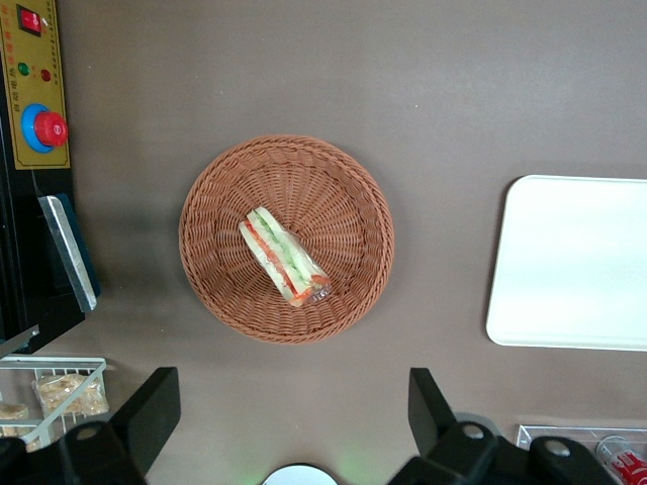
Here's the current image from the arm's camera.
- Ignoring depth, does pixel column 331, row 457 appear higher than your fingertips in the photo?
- no
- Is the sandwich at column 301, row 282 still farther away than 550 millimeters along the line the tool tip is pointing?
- no
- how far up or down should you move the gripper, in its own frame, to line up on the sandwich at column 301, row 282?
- 41 millimeters down
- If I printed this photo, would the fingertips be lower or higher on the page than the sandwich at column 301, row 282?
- lower
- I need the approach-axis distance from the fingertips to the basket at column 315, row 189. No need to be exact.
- approximately 405 millimeters
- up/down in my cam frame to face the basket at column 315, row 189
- up
